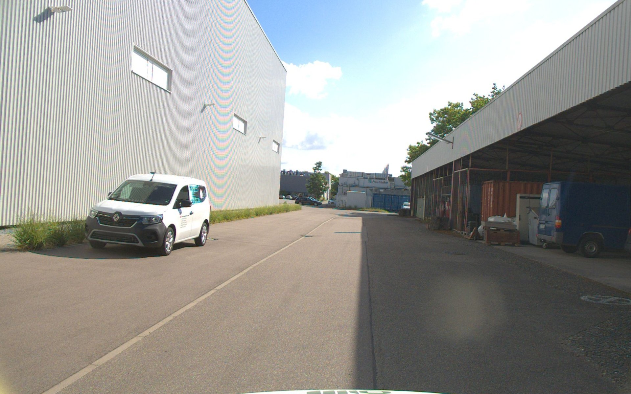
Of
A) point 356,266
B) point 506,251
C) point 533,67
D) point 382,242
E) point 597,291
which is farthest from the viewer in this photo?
point 382,242

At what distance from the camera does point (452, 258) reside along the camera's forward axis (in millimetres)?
14751

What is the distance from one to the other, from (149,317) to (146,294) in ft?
4.45

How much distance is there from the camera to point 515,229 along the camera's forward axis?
66.7 feet

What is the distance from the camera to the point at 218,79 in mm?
32285

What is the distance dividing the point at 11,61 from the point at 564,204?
53.7ft

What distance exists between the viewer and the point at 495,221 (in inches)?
834

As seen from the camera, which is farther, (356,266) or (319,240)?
(319,240)

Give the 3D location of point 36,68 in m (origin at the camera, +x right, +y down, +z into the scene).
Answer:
(-7.84, -3.31, 14.67)

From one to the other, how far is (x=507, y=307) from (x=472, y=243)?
13.1m

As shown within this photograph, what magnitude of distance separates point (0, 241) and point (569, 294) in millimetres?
11977

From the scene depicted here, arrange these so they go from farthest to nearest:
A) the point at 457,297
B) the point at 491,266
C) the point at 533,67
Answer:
the point at 533,67 → the point at 491,266 → the point at 457,297

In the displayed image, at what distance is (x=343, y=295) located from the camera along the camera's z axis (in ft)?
28.2

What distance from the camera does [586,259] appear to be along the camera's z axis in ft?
52.1

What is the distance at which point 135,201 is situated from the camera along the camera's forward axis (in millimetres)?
12131

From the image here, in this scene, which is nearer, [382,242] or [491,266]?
[491,266]

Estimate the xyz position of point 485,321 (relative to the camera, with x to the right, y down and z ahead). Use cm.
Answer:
(215, 160, 693)

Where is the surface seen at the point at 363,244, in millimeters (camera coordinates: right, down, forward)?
(1485, 1665, 18361)

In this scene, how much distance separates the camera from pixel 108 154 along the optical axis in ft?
62.4

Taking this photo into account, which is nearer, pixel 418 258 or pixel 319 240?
pixel 418 258

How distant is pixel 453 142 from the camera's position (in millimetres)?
30884

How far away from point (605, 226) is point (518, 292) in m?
9.21

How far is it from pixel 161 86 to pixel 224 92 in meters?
10.2
